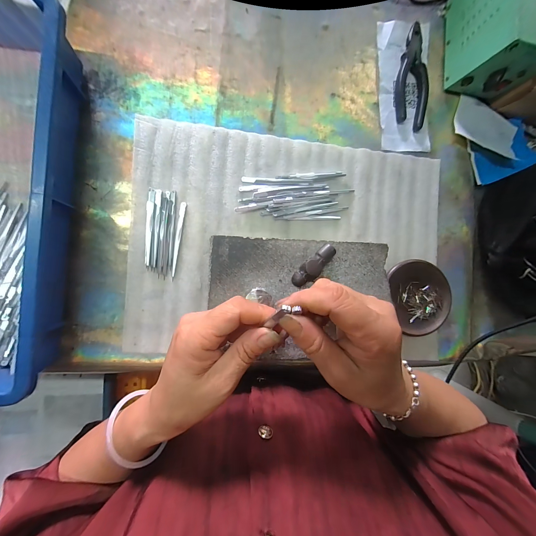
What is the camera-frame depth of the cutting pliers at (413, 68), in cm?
38.6
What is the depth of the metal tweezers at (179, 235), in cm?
33.9
